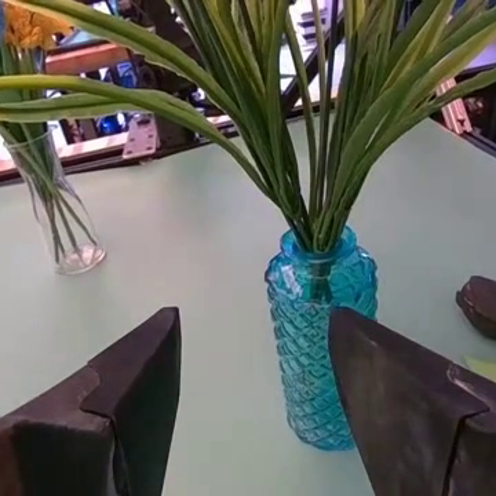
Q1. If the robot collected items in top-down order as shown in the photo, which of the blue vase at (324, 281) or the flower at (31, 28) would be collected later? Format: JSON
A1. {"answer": "the blue vase"}

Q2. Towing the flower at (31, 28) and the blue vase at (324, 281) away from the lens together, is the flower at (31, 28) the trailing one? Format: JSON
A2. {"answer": "no"}

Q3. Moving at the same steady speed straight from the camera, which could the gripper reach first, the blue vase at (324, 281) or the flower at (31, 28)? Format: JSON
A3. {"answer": "the blue vase"}

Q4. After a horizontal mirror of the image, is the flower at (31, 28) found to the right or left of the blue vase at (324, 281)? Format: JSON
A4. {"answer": "right"}

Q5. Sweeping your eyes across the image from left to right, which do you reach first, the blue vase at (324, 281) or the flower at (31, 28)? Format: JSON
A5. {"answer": "the flower"}

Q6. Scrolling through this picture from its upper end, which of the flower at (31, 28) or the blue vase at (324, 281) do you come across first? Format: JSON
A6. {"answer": "the flower"}

